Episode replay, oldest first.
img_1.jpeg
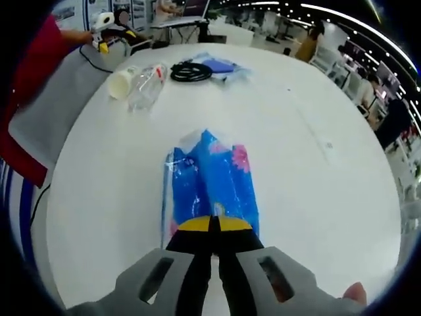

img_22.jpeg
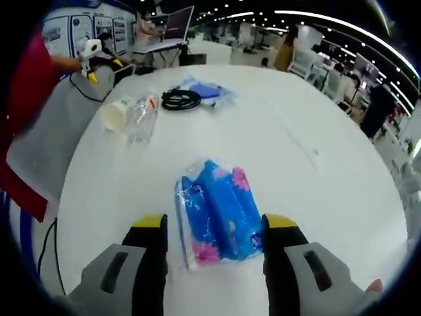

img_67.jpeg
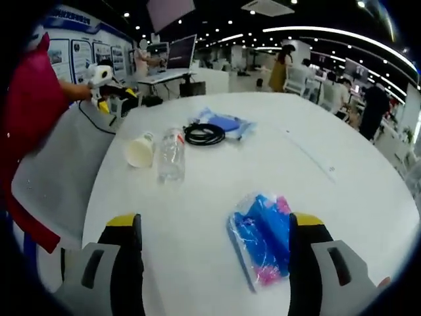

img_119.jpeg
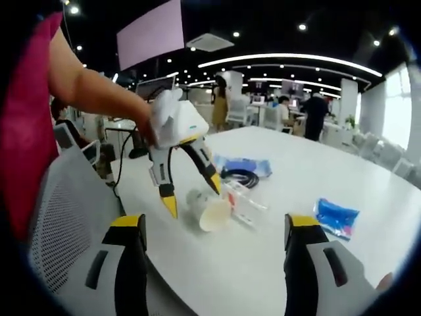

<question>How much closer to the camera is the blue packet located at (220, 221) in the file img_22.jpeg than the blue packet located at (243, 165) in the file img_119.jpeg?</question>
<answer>34.4 centimeters</answer>
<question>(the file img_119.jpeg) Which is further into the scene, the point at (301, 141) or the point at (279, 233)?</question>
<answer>The point at (301, 141)</answer>
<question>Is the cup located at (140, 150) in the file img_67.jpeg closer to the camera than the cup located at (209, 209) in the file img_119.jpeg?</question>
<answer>No</answer>
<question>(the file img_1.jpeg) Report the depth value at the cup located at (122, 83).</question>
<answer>Approx. 23.1 centimeters</answer>
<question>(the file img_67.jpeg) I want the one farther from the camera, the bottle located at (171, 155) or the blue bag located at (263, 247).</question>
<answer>The bottle</answer>
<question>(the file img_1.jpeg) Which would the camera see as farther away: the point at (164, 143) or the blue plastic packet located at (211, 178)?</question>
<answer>The point at (164, 143)</answer>
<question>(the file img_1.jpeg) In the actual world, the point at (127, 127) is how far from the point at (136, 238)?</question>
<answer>Approx. 18.4 centimeters</answer>
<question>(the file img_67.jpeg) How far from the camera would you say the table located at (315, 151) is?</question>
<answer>Approx. 33.7 centimeters</answer>
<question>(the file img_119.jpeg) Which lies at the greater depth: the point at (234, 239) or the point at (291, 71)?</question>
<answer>The point at (291, 71)</answer>
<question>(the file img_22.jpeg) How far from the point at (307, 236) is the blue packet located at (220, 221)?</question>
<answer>Approx. 14.6 centimeters</answer>
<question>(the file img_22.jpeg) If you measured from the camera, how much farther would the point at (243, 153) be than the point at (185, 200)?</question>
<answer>Approx. 7.3 centimeters</answer>
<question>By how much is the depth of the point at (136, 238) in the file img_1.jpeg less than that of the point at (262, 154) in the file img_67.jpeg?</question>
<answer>20.8 centimeters</answer>
